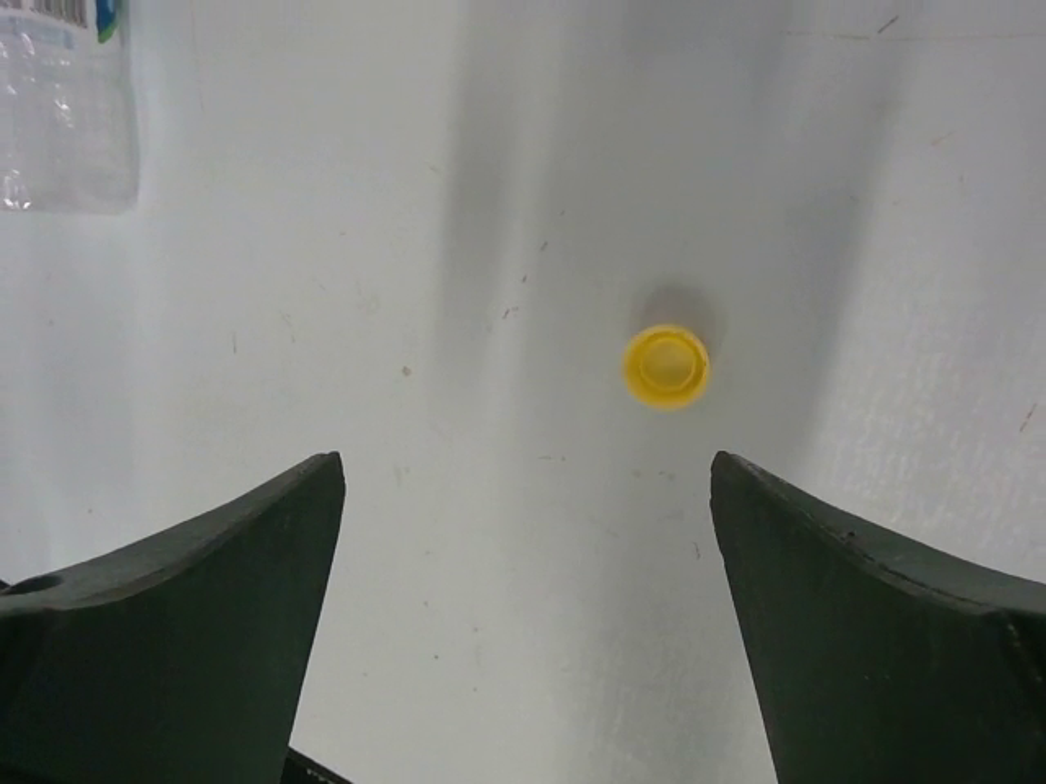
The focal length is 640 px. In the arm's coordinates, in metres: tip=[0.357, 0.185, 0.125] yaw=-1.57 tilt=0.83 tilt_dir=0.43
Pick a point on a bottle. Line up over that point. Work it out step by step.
Bottle: at (67, 106)
Spot straight below the gripper: (640, 403)
Gap right in the picture ≈ -0.317 m
Gap up in the picture ≈ 0.144 m
Picture right, in the arm's axes = (cos(yaw), sin(yaw)) = (cos(-1.57), sin(-1.57)) = (0.001, -1.000)
Picture up, in the arm's axes = (-sin(yaw), cos(yaw)) = (1.000, 0.001)
Move = gap right × picture right + gap up × picture up = -0.317 × (0.001, -1.000) + 0.144 × (1.000, 0.001) = (0.144, 0.317) m
New position = tip + move = (0.357, 0.185) + (0.144, 0.317) = (0.501, 0.502) m
Distance to move = √(0.144² + 0.317²) = 0.348 m
Lined up before moving (within 0.02 m)? 0.348 ≥ 0.02, so no
